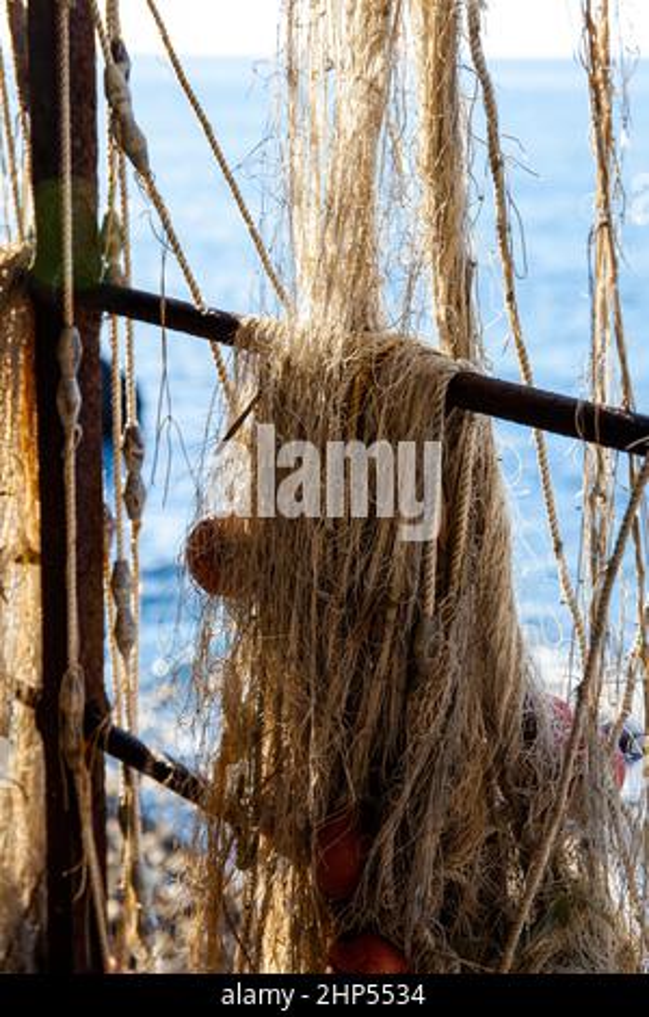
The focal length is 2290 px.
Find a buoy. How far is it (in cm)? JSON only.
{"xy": [217, 555], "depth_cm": 236.8}
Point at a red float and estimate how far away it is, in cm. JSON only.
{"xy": [340, 855], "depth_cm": 228.5}
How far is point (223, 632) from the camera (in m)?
2.387
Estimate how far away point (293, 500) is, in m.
2.299
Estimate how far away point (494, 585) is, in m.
2.284
